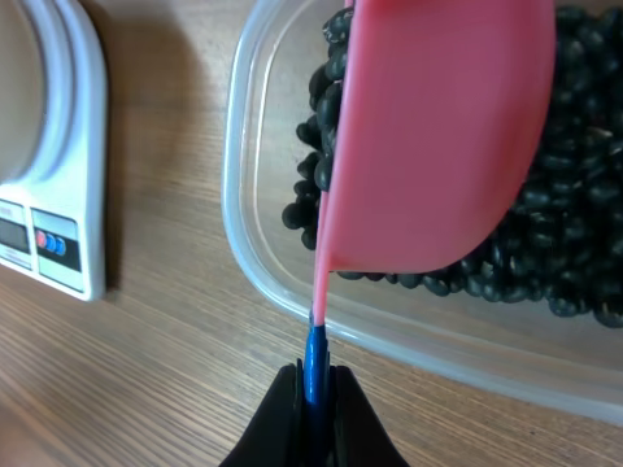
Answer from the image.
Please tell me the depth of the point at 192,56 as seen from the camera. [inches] ~9.9 in
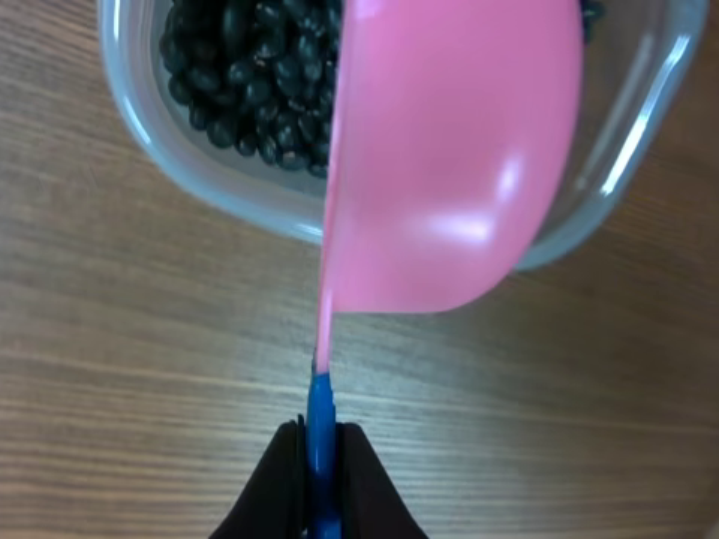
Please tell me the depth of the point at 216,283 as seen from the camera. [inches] ~8.2 in
